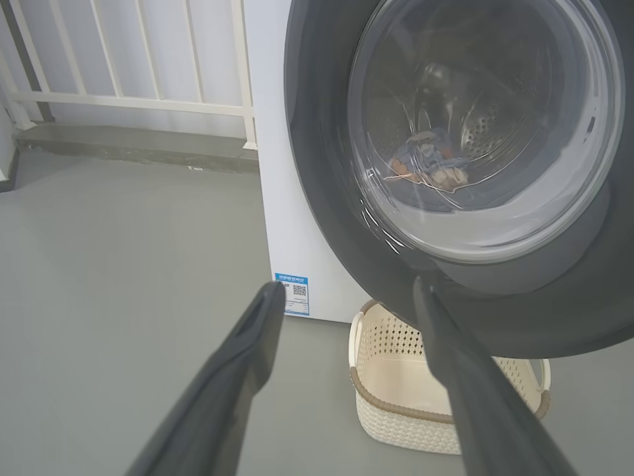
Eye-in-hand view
**Question:** What is the distance between the camera and the spot at pixel (x=265, y=131)?
1) 50 cm 2) 78 cm
**Answer:** 1) 50 cm

**Question:** What's the extra depth of the spot at pixel (x=16, y=188) beyond the spot at pixel (x=176, y=385)?
1) 67 cm 2) 96 cm 3) 139 cm
**Answer:** 1) 67 cm

**Question:** What's the camera depth reading for the spot at pixel (x=434, y=43)?
1) 27 cm 2) 40 cm
**Answer:** 2) 40 cm

**Question:** Tell me how far into the scene the spot at pixel (x=186, y=240) sits, measured from the camera.
1) 94 cm 2) 44 cm
**Answer:** 1) 94 cm

**Question:** Tell me the distance between the spot at pixel (x=265, y=131) and the spot at pixel (x=147, y=211).
1) 190 cm 2) 75 cm 3) 303 cm 4) 119 cm
**Answer:** 2) 75 cm

**Question:** Can you measure the spot at pixel (x=434, y=43) to the spot at pixel (x=211, y=190)?
1) 62 cm 2) 95 cm
**Answer:** 2) 95 cm

**Question:** What's the camera's distance to the spot at pixel (x=211, y=190)?
1) 57 cm 2) 118 cm 3) 28 cm 4) 244 cm
**Answer:** 2) 118 cm

